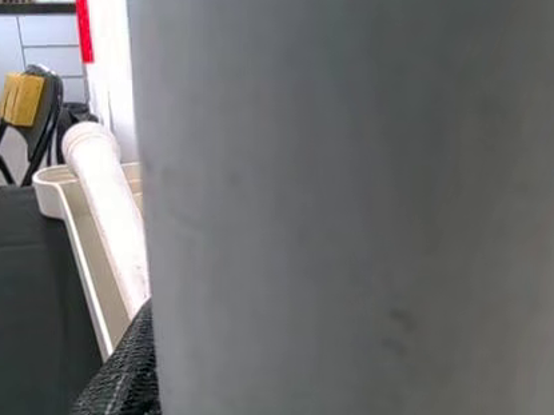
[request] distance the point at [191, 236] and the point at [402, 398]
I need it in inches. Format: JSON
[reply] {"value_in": 1}
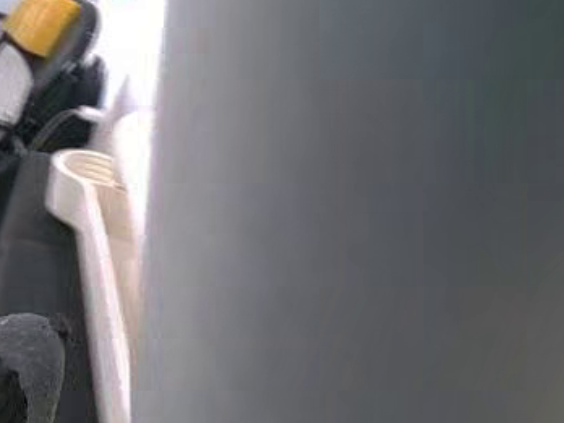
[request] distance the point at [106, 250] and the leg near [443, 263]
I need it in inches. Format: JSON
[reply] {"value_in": 14}
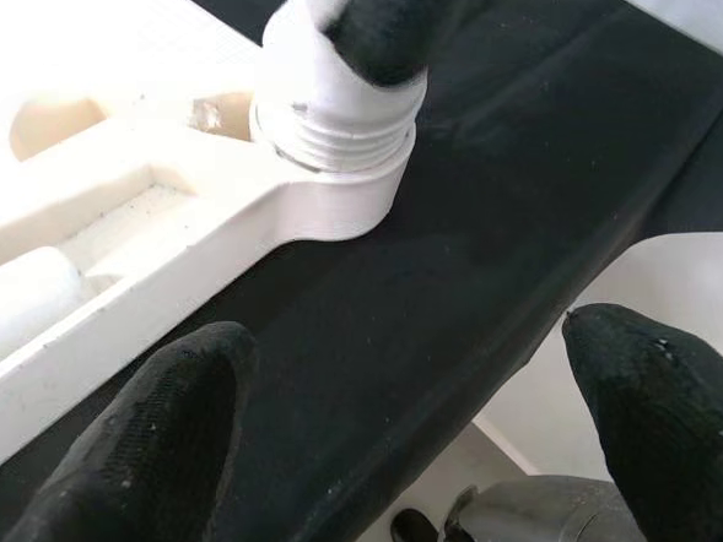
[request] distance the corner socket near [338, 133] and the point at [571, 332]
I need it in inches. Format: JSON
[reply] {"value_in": 5}
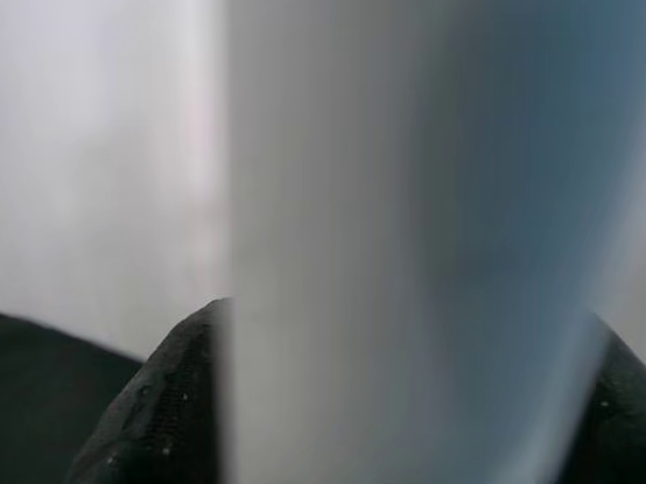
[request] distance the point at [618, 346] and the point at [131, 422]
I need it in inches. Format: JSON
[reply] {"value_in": 3}
